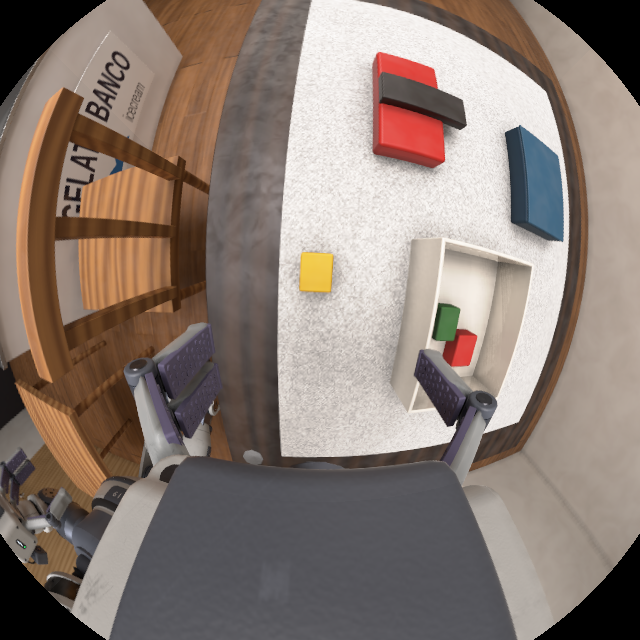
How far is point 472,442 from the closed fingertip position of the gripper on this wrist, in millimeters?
91

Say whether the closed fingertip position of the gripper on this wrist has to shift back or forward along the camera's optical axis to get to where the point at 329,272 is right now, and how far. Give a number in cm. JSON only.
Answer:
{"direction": "forward", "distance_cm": 11.8}

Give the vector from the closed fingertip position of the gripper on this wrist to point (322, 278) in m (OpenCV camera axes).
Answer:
(0.005, -0.069, 0.119)

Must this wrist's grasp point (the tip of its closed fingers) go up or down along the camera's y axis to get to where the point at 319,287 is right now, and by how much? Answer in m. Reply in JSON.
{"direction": "up", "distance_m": 0.060}

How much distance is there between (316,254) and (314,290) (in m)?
0.040

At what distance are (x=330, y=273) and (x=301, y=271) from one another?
0.104 feet

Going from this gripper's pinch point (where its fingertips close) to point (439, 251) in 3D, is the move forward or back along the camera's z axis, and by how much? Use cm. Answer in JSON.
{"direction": "forward", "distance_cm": 7.7}

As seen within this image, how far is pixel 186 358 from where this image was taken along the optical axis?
94 millimetres

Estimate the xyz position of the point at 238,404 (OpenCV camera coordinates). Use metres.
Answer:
(-0.129, 0.133, 0.334)

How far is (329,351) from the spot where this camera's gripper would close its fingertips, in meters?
0.179

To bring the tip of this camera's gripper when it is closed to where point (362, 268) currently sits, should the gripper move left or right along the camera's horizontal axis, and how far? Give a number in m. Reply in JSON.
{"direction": "right", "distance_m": 0.054}

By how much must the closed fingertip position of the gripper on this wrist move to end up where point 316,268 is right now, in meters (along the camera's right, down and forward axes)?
(-0.002, -0.080, 0.116)

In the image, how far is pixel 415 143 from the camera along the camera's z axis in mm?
202

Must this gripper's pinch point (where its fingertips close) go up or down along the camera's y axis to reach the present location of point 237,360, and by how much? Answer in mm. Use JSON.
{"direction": "down", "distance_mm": 33}

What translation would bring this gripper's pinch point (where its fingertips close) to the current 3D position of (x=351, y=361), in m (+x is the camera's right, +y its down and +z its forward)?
(0.045, 0.033, 0.185)

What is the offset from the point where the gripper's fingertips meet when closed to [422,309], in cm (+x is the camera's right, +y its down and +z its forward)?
(11.8, -3.6, 11.4)

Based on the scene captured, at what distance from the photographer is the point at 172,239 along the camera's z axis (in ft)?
1.660

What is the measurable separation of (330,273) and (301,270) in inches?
1.25

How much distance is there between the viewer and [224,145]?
0.225 m

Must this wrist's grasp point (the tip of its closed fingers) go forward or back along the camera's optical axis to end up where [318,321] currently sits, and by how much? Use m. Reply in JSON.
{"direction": "forward", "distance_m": 0.165}
